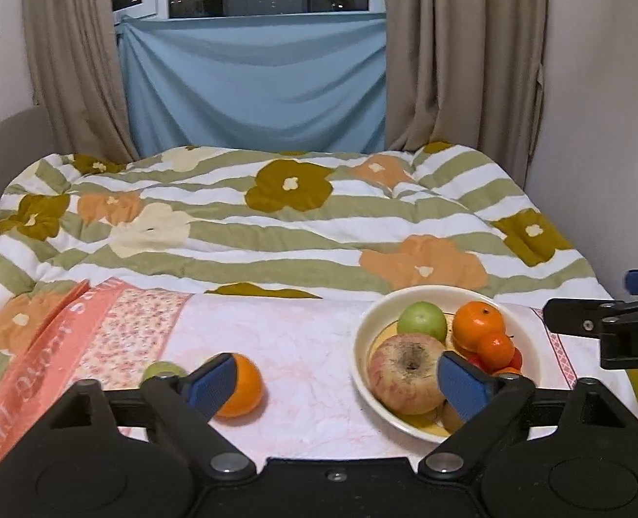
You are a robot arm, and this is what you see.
[request] I want to know how far the spot at 337,478 is from the camera. Give it in inches. Just the number.
[reply] 2.3
[request] what is distance of the spot at 95,178 to the camera
Give it in inches. Just the number.
[reply] 45.2
[request] I want the one farther from the camera, the spot at 286,69 or the spot at 28,335.
[reply] spot at 286,69
[request] In three-dimensional space, how far apart are the spot at 95,178 and the spot at 337,478? Give it in inches. Just the number.
[reply] 55.7
[request] Depth to the spot at 538,86, please. Give it in inches. Just the number.
[reply] 43.4
[request] What's the distance to the spot at 260,29 from the camera position? Give it in inches. Just the number.
[reply] 49.5
[request] From the camera, how far is the spot at 71,182? Give it in inches. Just the number.
[reply] 43.1
